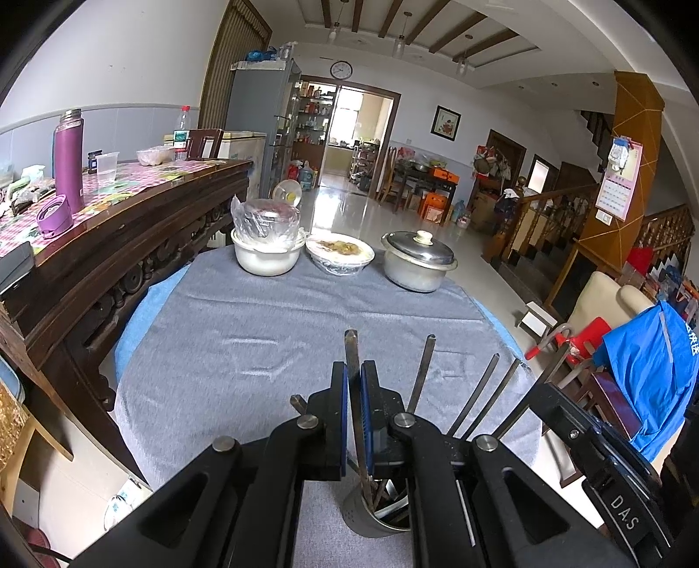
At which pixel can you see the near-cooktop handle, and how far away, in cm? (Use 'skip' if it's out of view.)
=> skip
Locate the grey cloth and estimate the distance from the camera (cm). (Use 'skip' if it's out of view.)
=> (262, 332), 46.1 cm
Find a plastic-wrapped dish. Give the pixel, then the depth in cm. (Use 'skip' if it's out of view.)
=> (340, 255), 73.9 cm
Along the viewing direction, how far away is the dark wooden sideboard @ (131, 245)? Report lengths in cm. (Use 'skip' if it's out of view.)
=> 36.5
